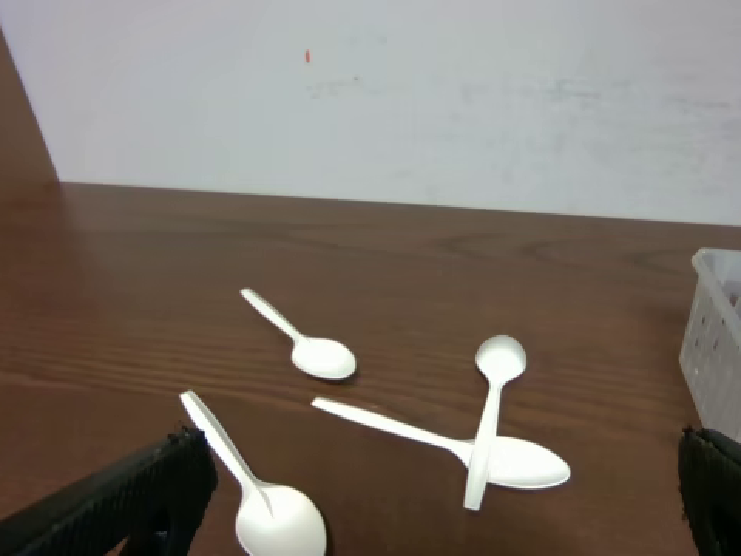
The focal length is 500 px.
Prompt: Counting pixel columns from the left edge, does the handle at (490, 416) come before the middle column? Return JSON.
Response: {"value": "no"}

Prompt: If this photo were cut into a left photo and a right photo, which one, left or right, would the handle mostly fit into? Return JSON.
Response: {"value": "right"}

